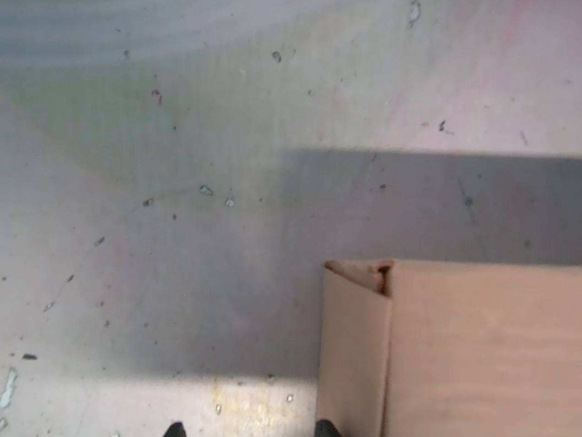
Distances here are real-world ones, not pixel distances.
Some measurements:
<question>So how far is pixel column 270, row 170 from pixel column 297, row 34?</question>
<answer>My estimate is 43 millimetres.</answer>
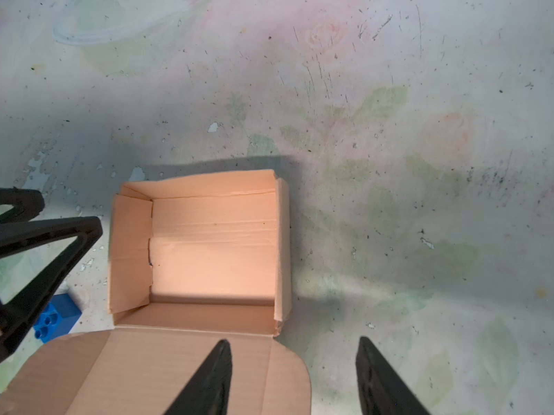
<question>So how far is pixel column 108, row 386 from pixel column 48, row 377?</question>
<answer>My estimate is 38 millimetres.</answer>
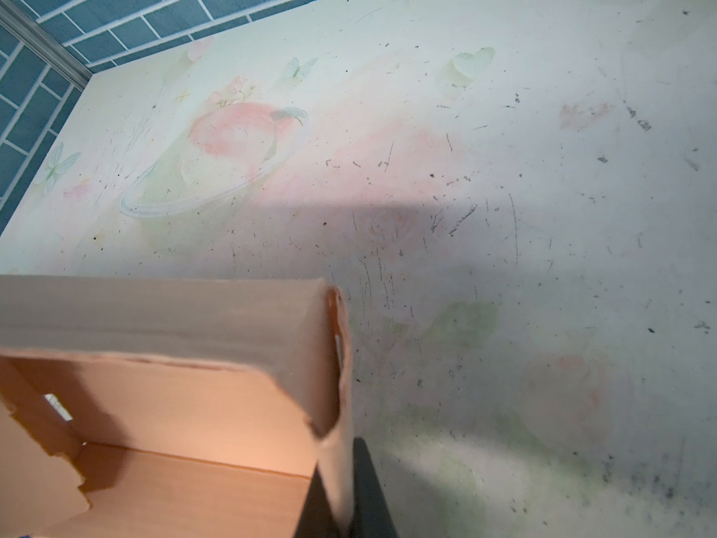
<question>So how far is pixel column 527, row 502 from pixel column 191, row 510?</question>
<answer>My estimate is 166 millimetres.</answer>
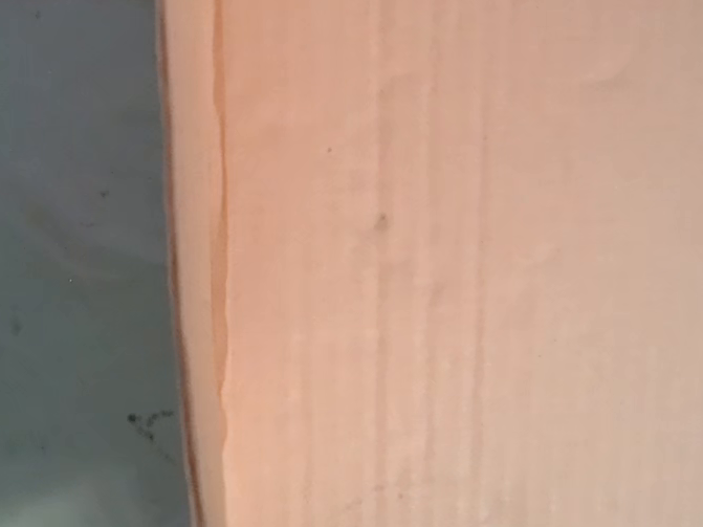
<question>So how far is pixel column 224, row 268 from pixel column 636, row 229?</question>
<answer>My estimate is 69 millimetres.</answer>
